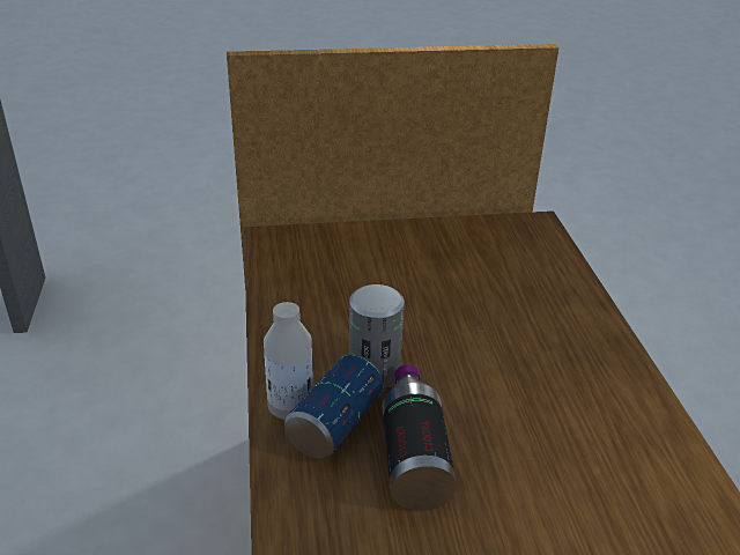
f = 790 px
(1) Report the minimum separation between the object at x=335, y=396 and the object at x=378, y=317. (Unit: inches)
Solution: 0.3
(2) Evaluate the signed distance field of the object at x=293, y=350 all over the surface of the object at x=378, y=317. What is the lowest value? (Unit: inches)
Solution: 2.2
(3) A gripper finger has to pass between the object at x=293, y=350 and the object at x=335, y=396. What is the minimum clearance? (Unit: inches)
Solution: 0.2
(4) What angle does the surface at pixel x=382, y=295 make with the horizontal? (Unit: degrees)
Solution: 0
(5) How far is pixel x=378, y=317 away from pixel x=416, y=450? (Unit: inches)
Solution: 6.8
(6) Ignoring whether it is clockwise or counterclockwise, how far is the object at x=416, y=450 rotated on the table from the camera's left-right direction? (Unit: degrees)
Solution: 87
